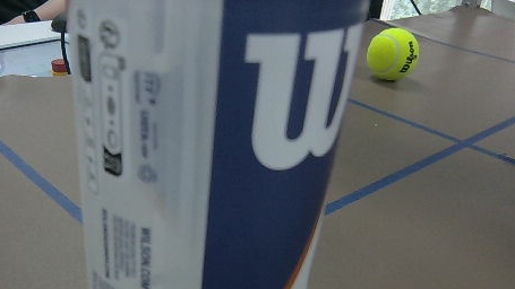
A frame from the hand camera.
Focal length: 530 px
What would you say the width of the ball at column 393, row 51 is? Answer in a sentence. The width of the ball at column 393, row 51 is 6.6 centimetres.
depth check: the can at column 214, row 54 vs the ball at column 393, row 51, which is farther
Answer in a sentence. Measured from the camera, the farther of the can at column 214, row 54 and the ball at column 393, row 51 is the ball.
